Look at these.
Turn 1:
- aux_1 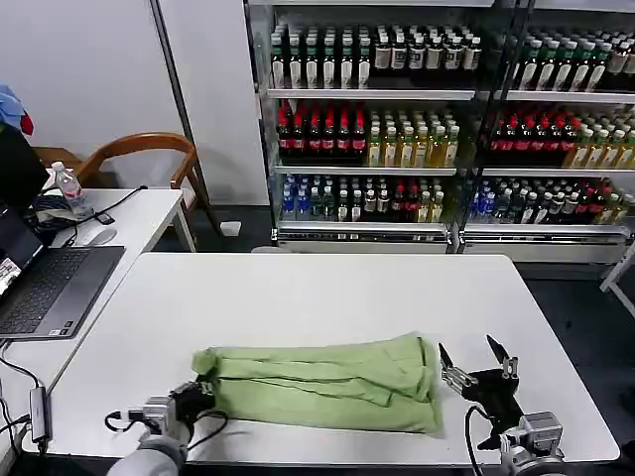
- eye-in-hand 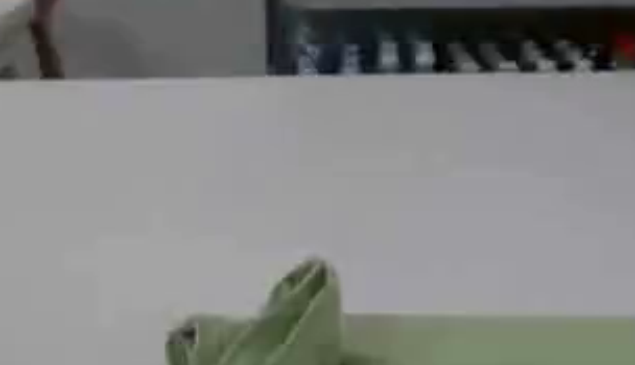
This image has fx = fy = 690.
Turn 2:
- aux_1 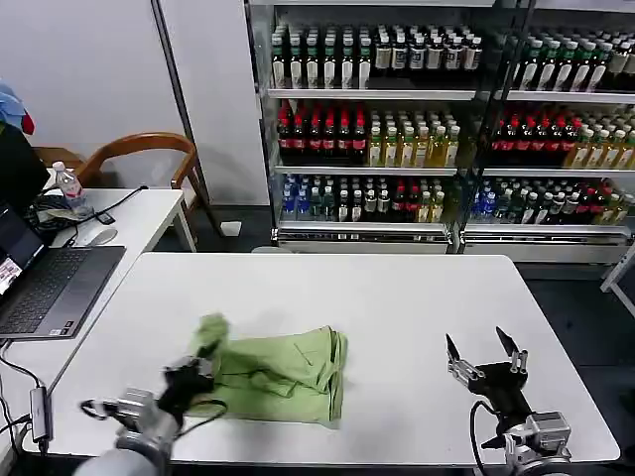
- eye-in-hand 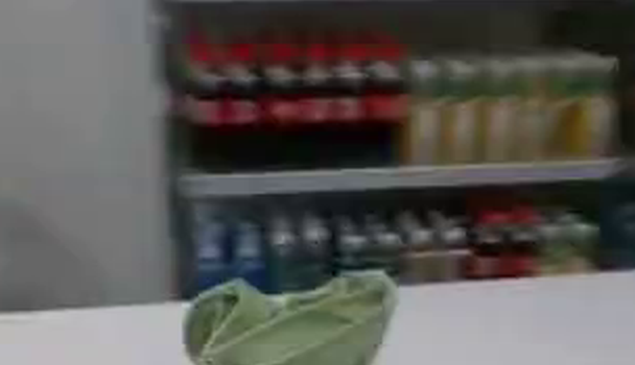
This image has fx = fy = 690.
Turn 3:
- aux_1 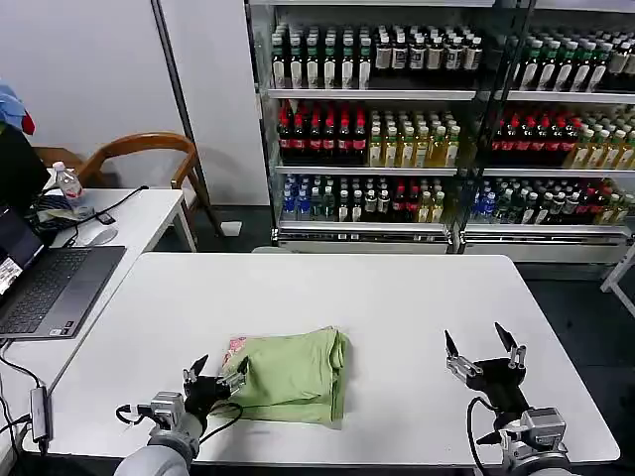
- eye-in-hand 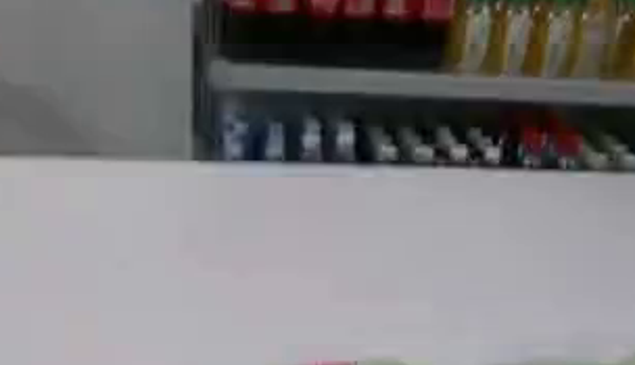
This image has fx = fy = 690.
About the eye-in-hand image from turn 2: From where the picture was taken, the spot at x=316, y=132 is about 54.6 in away.
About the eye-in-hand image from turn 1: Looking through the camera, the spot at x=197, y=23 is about 73.2 in away.
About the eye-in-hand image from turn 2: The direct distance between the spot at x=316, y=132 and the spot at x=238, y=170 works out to 6.7 in.
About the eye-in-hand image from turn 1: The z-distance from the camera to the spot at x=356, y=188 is 15.8 in.
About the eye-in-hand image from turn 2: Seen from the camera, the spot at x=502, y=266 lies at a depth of 58.6 in.
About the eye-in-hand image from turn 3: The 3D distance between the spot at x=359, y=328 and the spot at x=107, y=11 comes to 63.1 in.
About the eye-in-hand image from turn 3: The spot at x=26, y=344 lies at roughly 12.6 in from the camera.
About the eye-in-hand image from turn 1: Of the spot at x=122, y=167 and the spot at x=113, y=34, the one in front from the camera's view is the spot at x=122, y=167.
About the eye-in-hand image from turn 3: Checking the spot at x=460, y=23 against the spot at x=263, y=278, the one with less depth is the spot at x=263, y=278.
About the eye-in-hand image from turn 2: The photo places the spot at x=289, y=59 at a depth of 54.3 in.
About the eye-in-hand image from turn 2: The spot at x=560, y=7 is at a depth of 67.5 in.
